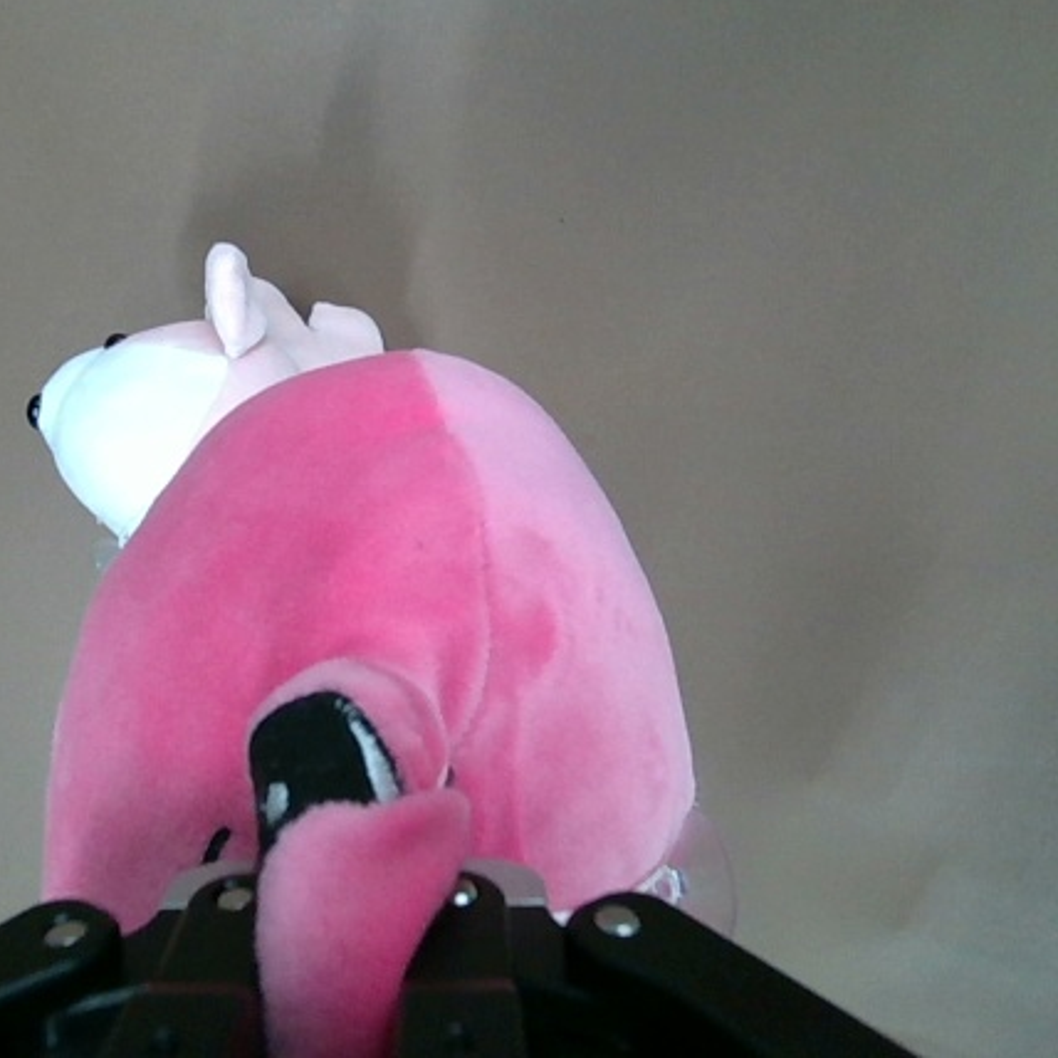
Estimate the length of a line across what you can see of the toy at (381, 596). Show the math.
Physical size ≈ 13.0 cm
Endpoints: (49, 799), (587, 471)
Apparent size = √((587 − 49)² + (799 − 471)²) = 630 px
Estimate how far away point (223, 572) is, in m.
0.188
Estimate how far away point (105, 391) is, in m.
0.374
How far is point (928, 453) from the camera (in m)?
0.543
